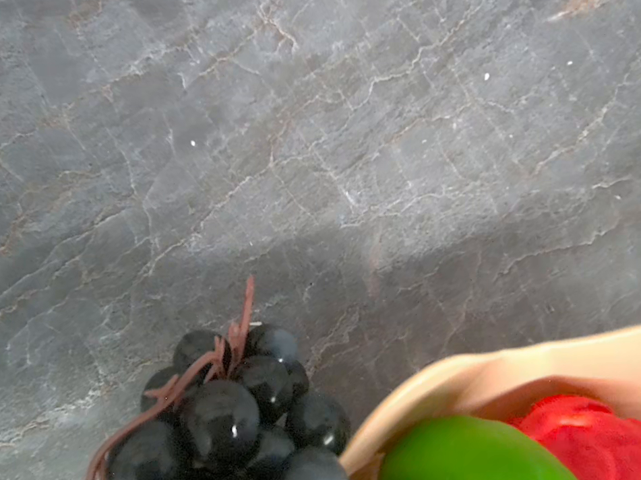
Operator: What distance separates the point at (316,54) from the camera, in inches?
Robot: Its depth is about 8 inches.
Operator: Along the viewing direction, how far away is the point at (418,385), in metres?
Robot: Estimated at 0.12 metres.
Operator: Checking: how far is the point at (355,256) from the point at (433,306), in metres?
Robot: Somewhere around 0.04 metres.
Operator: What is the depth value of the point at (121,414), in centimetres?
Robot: 17 centimetres from the camera.
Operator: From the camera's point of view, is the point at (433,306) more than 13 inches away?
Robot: No.
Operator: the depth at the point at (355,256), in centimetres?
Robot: 20 centimetres from the camera.
